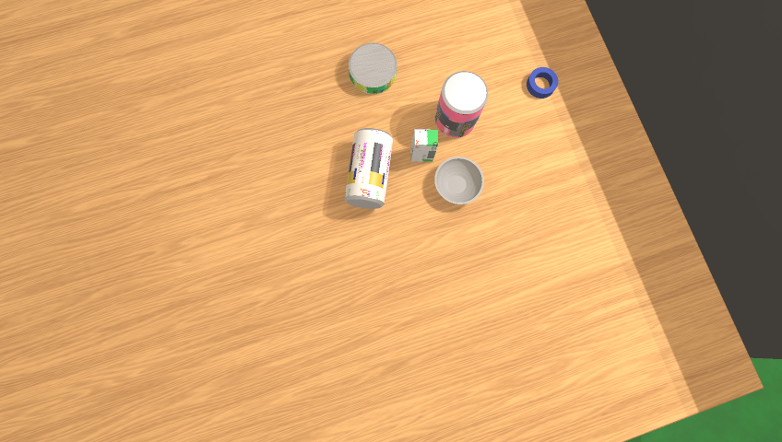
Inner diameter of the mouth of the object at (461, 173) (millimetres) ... 77
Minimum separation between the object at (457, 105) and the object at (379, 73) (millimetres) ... 90
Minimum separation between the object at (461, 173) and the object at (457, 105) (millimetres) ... 43
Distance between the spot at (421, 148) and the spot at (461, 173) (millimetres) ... 98
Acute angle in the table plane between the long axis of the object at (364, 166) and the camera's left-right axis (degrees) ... 83
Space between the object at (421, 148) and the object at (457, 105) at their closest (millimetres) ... 32
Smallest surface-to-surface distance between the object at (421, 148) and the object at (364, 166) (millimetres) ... 32
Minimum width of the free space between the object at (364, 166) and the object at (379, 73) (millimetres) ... 86
